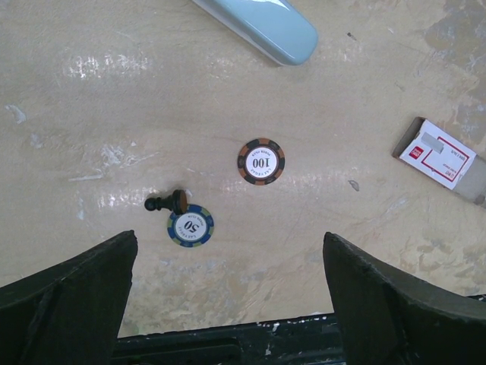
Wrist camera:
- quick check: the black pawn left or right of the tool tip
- left
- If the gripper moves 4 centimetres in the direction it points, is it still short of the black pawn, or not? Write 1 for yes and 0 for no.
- 1
